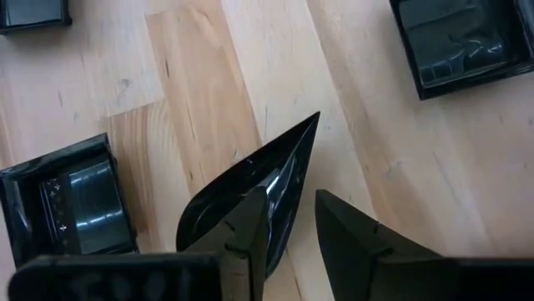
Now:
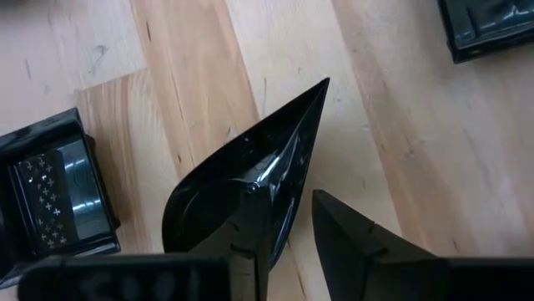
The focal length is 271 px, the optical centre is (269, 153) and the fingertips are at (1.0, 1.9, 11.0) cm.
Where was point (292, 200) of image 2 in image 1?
[289, 213]
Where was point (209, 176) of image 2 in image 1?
[219, 193]
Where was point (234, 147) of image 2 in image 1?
[239, 168]
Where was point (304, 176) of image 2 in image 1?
[299, 192]
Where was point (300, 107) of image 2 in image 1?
[296, 135]
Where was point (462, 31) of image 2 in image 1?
[427, 74]
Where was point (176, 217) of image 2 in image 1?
[189, 229]
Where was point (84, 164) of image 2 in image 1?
[107, 180]
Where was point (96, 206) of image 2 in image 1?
[116, 218]
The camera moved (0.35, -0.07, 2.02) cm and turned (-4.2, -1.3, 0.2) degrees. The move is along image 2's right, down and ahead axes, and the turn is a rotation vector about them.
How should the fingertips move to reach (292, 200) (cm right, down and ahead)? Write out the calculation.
Same point in image 1: (289, 213)
Lens distortion: small
Corrected for the turn = (289, 213) rotated by (4.2, 1.3, -0.2) degrees = (295, 192)
Parallax in y = 192 - 200 = -8 px, too small to triangulate
Depth: about 10.8 cm
Right of the camera = (x - centre x) * depth / focal length = (292 - 269) * 10.8 / 271 = 0.9 cm
Down from the camera = (y - centre y) * depth / focal length = (200 - 153) * 10.8 / 271 = 1.9 cm
From the fingertips = (right, down, depth) - fingertips = (0.9, 1.9, 10.8) - (1.0, 1.9, 11.0) = (-0.1, 0.0, -0.2) cm
Is that point where the fingertips would close? yes
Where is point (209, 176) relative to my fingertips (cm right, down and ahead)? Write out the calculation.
Same point in image 1: (219, 193)
Lens distortion: small
Corrected for the turn = (219, 193) rotated by (4.2, 1.3, -0.2) degrees = (226, 173)
Parallax in x = 226 - 209 = 17 px
Pixels from centre = 226 - 269 = -43 px
Depth = (focal length * move right - pixels from centre * move ahead) / parallax = (271 * 0.35 - (-43) * 2.02) / 17 = (94.85 - (-86.86)) / 17 = 181.71 / 17 = 10.7 cm
Right of the camera = (x - centre x) * depth / focal length = (209 - 269) * 10.7 / 271 = -2.4 cm
Down from the camera = (y - centre y) * depth / focal length = (176 - 153) * 10.7 / 271 = 0.9 cm
From the fingertips = (right, down, depth) - fingertips = (-2.4, 0.9, 10.7) - (1.0, 1.9, 11.0) = (-3.4, -1.0, -0.3) cm
Is that point where the fingertips would close? maybe
